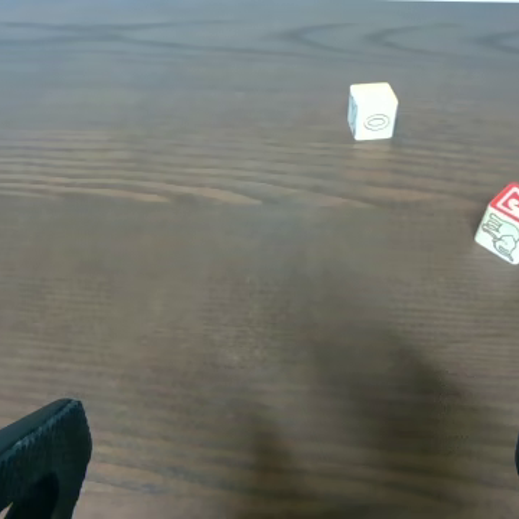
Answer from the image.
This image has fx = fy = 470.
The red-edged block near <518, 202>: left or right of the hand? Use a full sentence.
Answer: Aligning the TCP with the red-edged block near <518, 202> requires a shift to the right.
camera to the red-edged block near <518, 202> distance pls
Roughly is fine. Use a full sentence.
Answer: The scene depth at the red-edged block near <518, 202> is 27 cm.
